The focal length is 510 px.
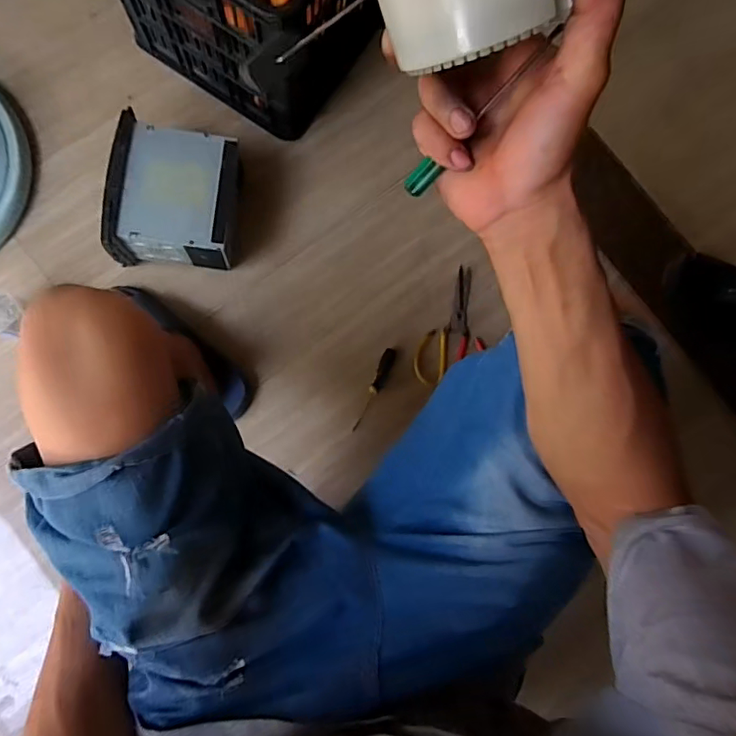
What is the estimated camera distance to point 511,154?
280 mm

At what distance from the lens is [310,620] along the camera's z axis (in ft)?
1.427

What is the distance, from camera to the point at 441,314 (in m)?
0.876

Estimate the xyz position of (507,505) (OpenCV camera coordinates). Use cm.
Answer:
(11.4, 11.2, 41.5)

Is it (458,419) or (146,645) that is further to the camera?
(458,419)

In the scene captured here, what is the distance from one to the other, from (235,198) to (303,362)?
0.934 feet

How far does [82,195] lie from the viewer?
848mm

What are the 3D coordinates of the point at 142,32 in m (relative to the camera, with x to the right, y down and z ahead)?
(-0.374, -0.556, 0.840)

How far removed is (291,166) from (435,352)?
0.406 metres

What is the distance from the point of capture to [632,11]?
141.1 centimetres

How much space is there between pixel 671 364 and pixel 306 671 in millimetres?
856

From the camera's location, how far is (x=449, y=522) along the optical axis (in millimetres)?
457

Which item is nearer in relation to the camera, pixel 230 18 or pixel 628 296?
pixel 230 18

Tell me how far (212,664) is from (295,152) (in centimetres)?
77.1

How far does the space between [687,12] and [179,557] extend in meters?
1.701

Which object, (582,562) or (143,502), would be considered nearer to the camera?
(143,502)

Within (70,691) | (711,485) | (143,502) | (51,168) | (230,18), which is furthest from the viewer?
(711,485)

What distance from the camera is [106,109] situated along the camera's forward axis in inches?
34.16

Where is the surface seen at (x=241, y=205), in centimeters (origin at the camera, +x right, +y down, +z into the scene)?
(-21.6, -27.7, 86.1)

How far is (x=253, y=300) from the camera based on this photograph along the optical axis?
860 millimetres

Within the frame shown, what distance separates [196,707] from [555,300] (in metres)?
0.403

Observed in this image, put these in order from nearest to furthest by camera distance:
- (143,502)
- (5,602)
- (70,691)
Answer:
(143,502) → (70,691) → (5,602)

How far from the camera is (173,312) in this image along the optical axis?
2.692 ft
